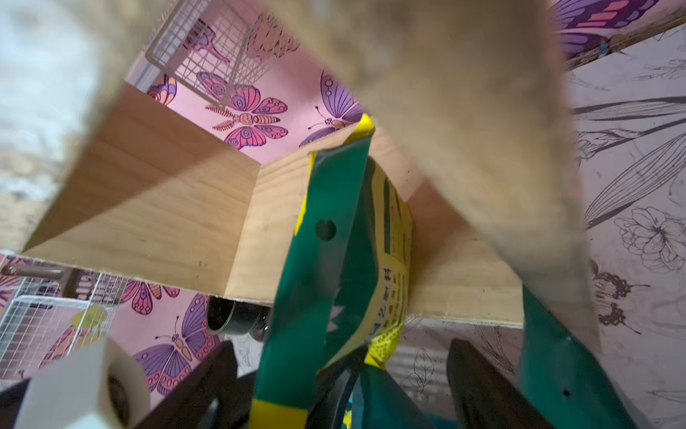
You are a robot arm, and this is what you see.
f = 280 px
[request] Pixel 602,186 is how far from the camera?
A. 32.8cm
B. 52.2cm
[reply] A.
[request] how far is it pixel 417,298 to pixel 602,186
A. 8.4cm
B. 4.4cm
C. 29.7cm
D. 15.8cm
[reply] C.
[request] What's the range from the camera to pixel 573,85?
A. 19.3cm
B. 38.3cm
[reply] B.
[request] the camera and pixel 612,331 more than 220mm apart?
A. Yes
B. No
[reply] A.
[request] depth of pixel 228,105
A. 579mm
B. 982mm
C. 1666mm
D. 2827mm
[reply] A.
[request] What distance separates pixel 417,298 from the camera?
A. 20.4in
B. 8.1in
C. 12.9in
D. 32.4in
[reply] B.
